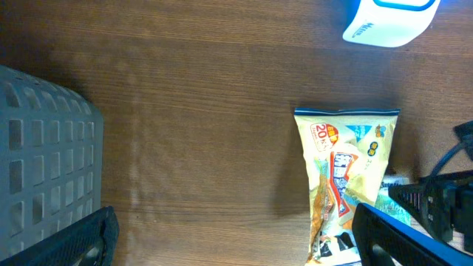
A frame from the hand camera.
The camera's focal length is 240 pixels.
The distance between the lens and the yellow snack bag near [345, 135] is 322 mm.
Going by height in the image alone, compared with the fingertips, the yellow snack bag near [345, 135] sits higher.
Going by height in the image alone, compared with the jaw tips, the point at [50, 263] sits lower.
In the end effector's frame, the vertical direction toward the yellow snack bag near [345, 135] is down.
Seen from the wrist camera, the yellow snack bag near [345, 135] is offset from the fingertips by 145 mm right.
